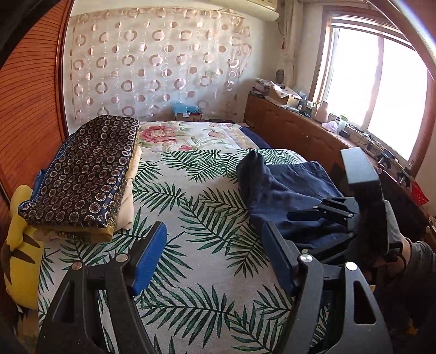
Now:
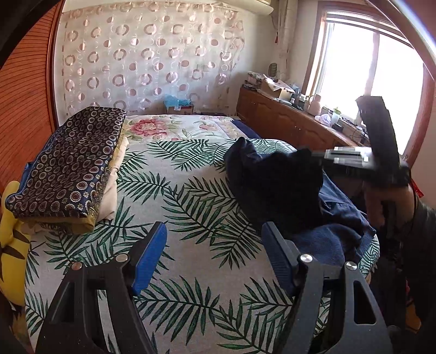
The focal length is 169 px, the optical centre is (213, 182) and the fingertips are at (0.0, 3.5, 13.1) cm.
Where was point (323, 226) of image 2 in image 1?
[330, 235]
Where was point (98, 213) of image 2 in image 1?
[116, 223]
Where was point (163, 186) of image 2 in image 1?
[179, 197]
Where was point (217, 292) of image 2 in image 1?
[232, 298]
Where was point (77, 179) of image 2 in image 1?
[95, 190]
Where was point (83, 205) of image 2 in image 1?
[103, 216]
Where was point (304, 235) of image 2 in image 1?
[311, 243]
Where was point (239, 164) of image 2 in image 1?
[251, 176]
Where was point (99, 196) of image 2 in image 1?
[117, 206]
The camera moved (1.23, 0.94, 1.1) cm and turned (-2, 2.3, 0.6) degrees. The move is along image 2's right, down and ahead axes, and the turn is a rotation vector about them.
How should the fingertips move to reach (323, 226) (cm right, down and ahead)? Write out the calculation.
Same point in image 1: (330, 235)
Lens distortion: too large to triangulate
Depth by eye ≈ 21.5 cm
Right of the camera ≈ 17.2 cm
Down from the camera ≈ 6.8 cm
Offset = (right, down, depth) − fingertips = (17.2, 6.8, 21.5) − (0.0, 3.5, 13.1) = (17.2, 3.3, 8.4) cm
Between the fingers? no
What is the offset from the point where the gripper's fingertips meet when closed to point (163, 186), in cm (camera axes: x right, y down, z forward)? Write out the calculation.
Same point in image 1: (179, 197)
Lens distortion: small
Corrected for the turn = (179, 197) rotated by (2, -2.3, -0.6) degrees = (172, 192)
Parallax in x = 172 − 163 = 9 px, too small to triangulate
Depth by eye ≈ 26.5 cm
Right of the camera ≈ -8.0 cm
Down from the camera ≈ 0.6 cm
Offset = (right, down, depth) − fingertips = (-8.0, 0.6, 26.5) − (0.0, 3.5, 13.1) = (-8.0, -2.9, 13.4) cm
Between the fingers? no
